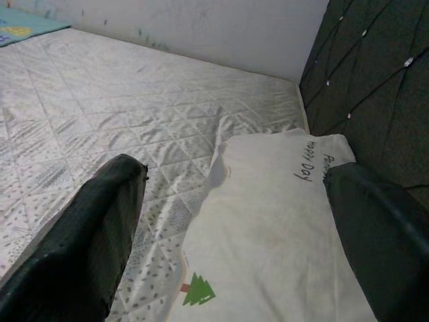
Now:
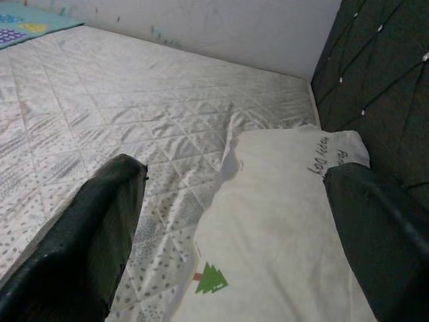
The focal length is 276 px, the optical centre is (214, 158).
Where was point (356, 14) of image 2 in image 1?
[341, 18]
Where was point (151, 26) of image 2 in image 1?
[139, 29]
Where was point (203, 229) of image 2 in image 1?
[191, 237]
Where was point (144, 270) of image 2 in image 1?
[132, 280]
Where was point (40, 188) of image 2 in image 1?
[24, 198]
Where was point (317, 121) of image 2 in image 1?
[305, 123]
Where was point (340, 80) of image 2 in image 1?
[327, 83]
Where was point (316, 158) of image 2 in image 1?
[302, 163]
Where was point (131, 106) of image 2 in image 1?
[119, 112]
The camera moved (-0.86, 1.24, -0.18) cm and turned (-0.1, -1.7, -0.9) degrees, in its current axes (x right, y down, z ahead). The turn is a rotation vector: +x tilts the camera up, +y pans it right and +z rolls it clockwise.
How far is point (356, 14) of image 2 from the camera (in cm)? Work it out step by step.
Match in image 1: (341, 18)
Lens distortion: small
Without the rotation = (341, 18) rotated by (0.1, 1.7, 0.9) degrees = (353, 17)
Shift in x = 353 − 356 = -3 px, too small to triangulate
Depth ≈ 93.6 cm
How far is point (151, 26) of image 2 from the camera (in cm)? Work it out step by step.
Match in image 1: (139, 29)
Lens distortion: small
Without the rotation = (139, 29) rotated by (0.1, 1.7, 0.9) degrees = (150, 28)
Shift in y = 28 − 26 = 2 px, too small to triangulate
Depth ≈ 142.3 cm
